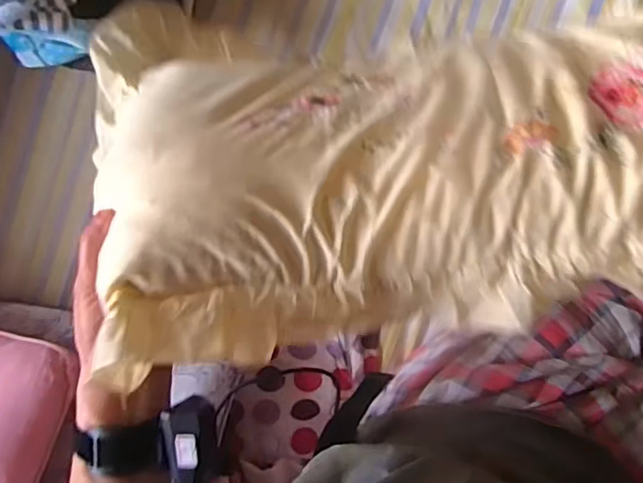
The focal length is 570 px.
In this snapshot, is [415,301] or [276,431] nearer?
[415,301]

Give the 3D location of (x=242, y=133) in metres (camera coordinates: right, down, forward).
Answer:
(-0.054, -0.078, 0.436)

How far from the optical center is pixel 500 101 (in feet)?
1.403

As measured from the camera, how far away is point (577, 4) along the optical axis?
1.973 feet

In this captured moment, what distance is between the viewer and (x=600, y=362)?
0.532 m

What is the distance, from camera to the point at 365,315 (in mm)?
424

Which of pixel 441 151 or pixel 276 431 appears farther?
pixel 276 431

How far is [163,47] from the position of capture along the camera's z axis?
0.606m

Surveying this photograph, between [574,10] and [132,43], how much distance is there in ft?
1.500

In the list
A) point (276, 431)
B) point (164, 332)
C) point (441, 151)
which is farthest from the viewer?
point (276, 431)

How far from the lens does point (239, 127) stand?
443 millimetres

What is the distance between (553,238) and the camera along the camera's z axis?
0.384 metres

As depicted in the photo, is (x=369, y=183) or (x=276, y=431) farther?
(x=276, y=431)

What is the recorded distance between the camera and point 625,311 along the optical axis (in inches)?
21.25

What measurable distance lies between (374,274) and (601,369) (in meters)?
0.290

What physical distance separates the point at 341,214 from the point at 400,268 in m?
0.057

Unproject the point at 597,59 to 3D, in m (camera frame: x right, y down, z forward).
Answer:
(0.229, -0.152, 0.448)

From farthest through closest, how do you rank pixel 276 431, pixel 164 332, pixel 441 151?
pixel 276 431 > pixel 441 151 > pixel 164 332

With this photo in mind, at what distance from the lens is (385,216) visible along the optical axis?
40.0cm

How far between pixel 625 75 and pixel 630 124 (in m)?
0.057

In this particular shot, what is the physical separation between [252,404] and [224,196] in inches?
13.66

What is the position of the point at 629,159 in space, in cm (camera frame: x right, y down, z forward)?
(21.8, -5.8, 37.5)

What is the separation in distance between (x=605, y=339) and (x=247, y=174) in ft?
1.295
